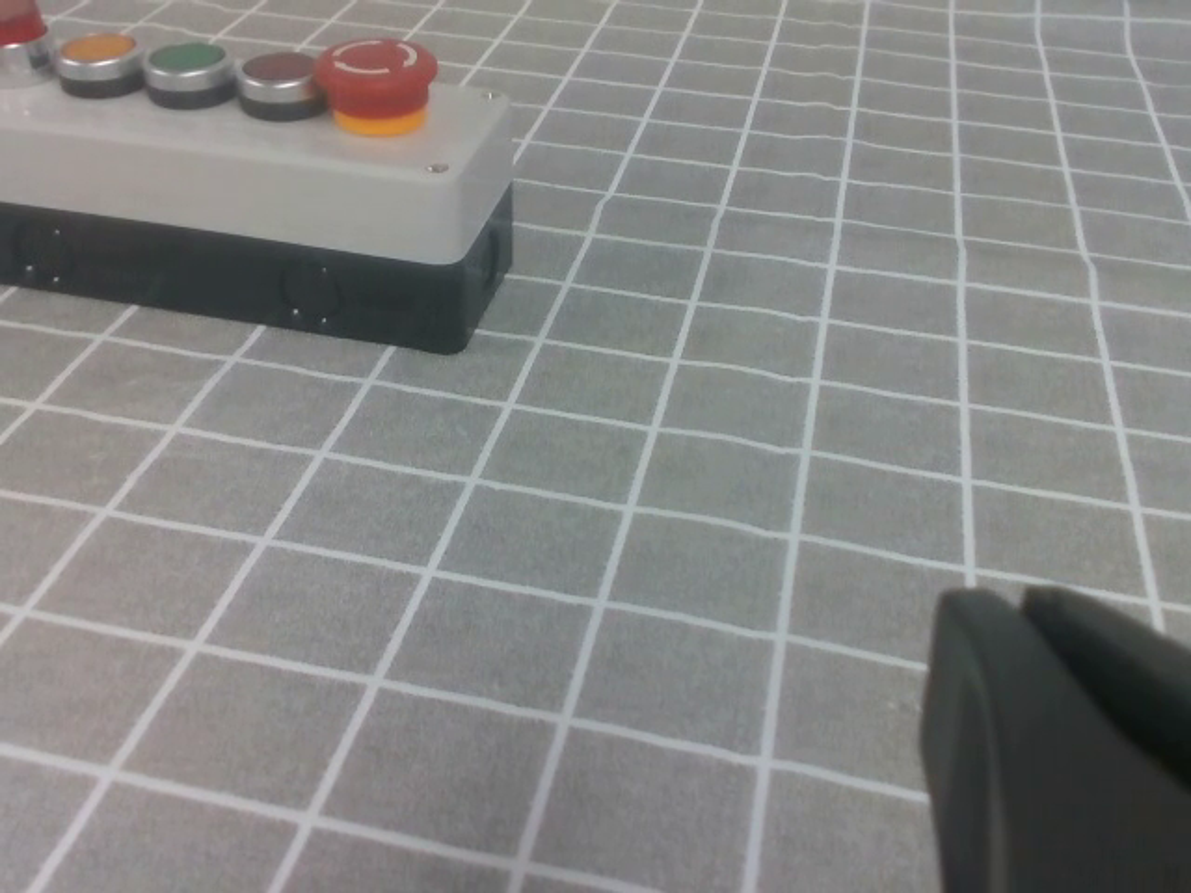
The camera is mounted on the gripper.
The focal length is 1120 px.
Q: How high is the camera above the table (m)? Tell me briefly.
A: It's 0.221 meters up.
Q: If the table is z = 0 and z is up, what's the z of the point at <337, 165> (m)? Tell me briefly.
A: Its height is 0.064 meters.
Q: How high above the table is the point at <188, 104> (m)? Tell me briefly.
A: It's 0.068 meters up.
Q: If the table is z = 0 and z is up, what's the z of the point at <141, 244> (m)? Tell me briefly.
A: Its height is 0.026 meters.
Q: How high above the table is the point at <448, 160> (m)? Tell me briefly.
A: It's 0.064 meters up.
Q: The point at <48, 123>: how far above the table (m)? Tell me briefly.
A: Its height is 0.065 meters.
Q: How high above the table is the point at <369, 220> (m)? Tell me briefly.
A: It's 0.048 meters up.
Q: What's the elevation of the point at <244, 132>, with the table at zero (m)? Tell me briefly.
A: It's 0.066 meters up.
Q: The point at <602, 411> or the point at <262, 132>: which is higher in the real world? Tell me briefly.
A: It's the point at <262, 132>.
